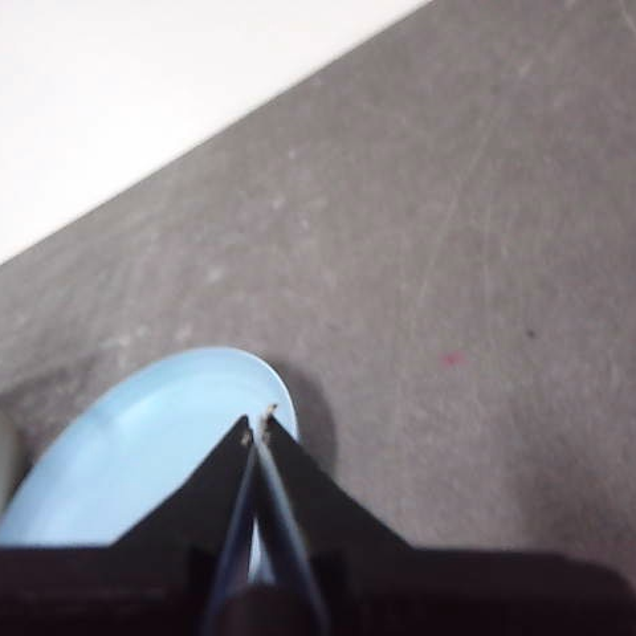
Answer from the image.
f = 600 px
Input: how far is the blue plate at pixel (138, 443) off the gripper centerline, left or right? A rough figure will do.
Output: left 7 cm
Input: 50 cm forward along the gripper axis — would that still leave it short of the blue plate at pixel (138, 443)?
Output: no
Input: For the hand to aim right at the blue plate at pixel (138, 443), up or down according to its camera?
Output: down
